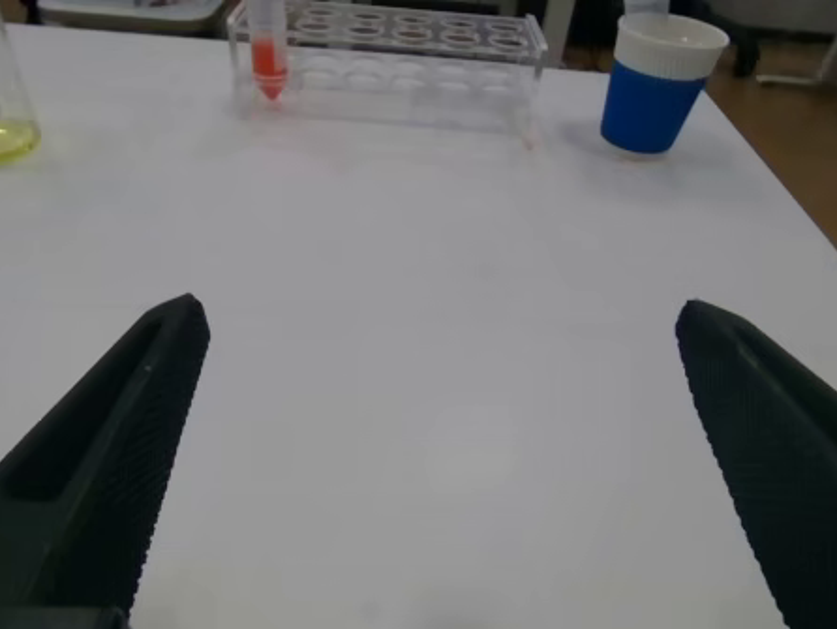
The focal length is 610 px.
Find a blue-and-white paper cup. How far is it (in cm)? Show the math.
Position in the image: (670, 46)
Endpoints: (610, 75), (698, 91)
Span in pixels = sqrt((698 - 610)^2 + (91 - 75)^2) = 89 px
Physical span: about 6.4 cm
Depth = focal length * physical span / span in pixels = 610 * 6.4 / 89 = 43.9 cm
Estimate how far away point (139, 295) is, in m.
0.333
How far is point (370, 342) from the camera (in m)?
0.320
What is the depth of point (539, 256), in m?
0.385
